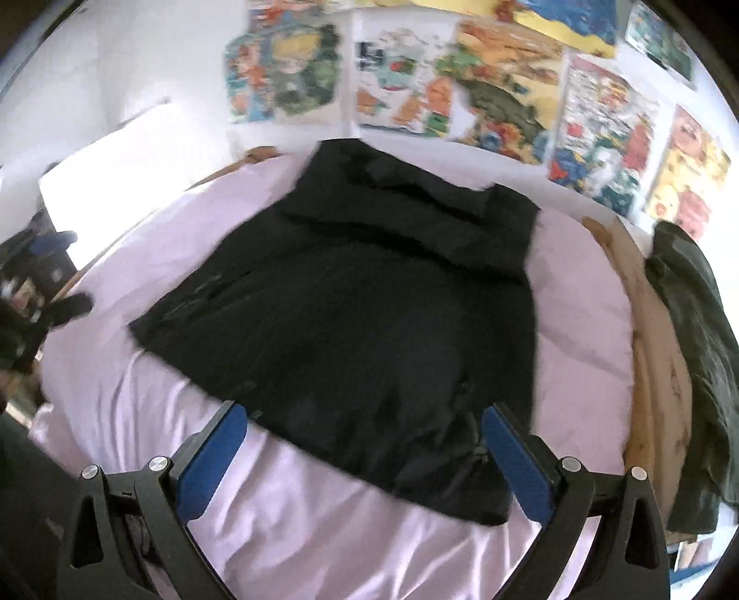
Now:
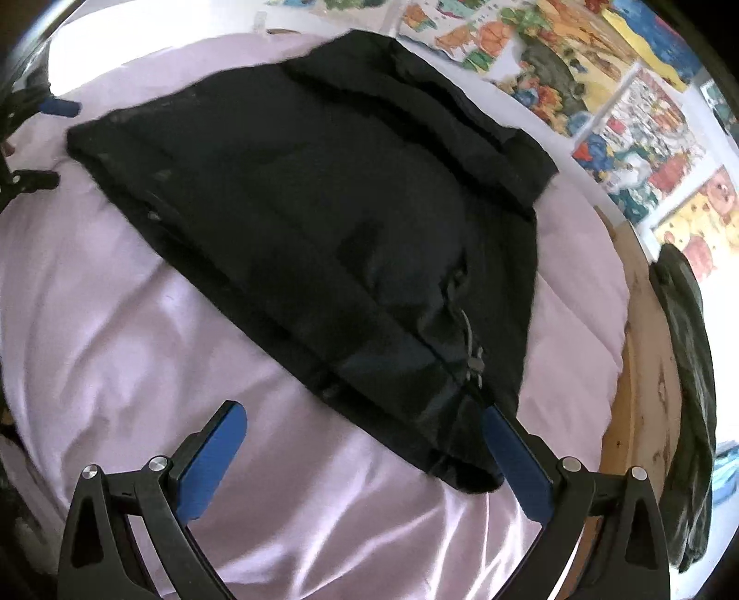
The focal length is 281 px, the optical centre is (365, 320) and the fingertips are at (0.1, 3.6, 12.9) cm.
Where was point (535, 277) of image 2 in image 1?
[535, 339]
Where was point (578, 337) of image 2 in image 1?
[580, 377]
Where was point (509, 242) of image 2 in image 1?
[505, 318]
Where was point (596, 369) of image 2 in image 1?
[601, 397]
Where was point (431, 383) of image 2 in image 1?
[449, 471]
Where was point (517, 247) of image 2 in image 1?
[512, 321]
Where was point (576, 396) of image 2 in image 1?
[584, 429]
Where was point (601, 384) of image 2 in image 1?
[610, 407]
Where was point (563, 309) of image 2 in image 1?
[562, 358]
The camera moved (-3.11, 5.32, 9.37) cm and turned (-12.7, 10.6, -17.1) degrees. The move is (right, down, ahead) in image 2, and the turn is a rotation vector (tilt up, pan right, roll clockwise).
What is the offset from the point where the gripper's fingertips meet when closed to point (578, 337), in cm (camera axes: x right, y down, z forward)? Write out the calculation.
Match in image 1: (580, 377)
Lens distortion: significant, but it mostly cancels in the depth
Corrected for the turn = (580, 377) rotated by (12.7, -10.6, 17.1) degrees = (488, 357)
Shift in x = 488 - 578 = -90 px
Pixels from centre = 488 - 365 = 123 px
Depth = (focal length × move right - pixels from centre × move ahead) / shift = (281 × (-3.11) - 123 × 9.37) / (-90) = (-873.91 - 1152.51) / (-90) = -2026.42 / (-90) = 22.5 cm
Right of the camera ≈ 21.7 cm
Down from the camera ≈ 1.6 cm
From the fingertips = (right, down, depth) - fingertips = (21.7, 1.6, 22.5) - (0.1, 3.6, 12.9) = (21.6, -2.0, 9.6) cm
If I closed now, would that point be between the fingertips? no
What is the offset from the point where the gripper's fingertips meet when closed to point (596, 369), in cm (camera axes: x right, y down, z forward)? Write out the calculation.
Match in image 1: (601, 397)
Lens distortion: significant, but it mostly cancels in the depth
Corrected for the turn = (601, 397) rotated by (12.7, -10.6, 17.1) degrees = (497, 377)
Shift in x = 497 - 596 = -99 px
Pixels from centre = 497 - 365 = 132 px
Depth = (focal length × move right - pixels from centre × move ahead) / shift = (281 × (-3.11) - 132 × 9.37) / (-99) = (-873.91 - 1236.84) / (-99) = -2110.75 / (-99) = 21.3 cm
Right of the camera ≈ 23.6 cm
Down from the camera ≈ 5.0 cm
From the fingertips = (right, down, depth) - fingertips = (23.6, 5.0, 21.3) - (0.1, 3.6, 12.9) = (23.5, 1.4, 8.4) cm
If I closed now, would that point be between the fingertips? no
